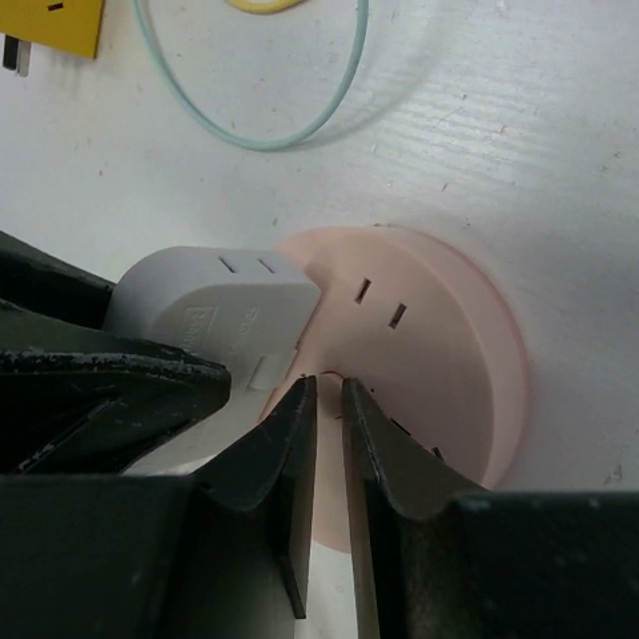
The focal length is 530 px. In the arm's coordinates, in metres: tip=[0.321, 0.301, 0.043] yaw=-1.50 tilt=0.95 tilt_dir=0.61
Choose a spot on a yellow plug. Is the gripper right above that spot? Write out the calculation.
Yellow plug: pixel (37, 27)
Where the gripper would land: (339, 387)
Error right in the picture ≈ -0.158 m
Error up in the picture ≈ 0.141 m
Picture right, in the arm's axes = (cos(yaw), sin(yaw)) = (cos(-1.50), sin(-1.50)) = (0.071, -0.997)
Picture up, in the arm's axes = (-sin(yaw), cos(yaw)) = (0.997, 0.071)
Move = error right × picture right + error up × picture up = -0.158 × (0.071, -0.997) + 0.141 × (0.997, 0.071) = (0.129, 0.168) m
Goal = tip + move = (0.321, 0.301) + (0.129, 0.168) = (0.450, 0.469) m
Length of the move = √(0.129² + 0.168²) = 0.212 m
Lined up (within 0.02 m)? 0.212 ≥ 0.02, so no
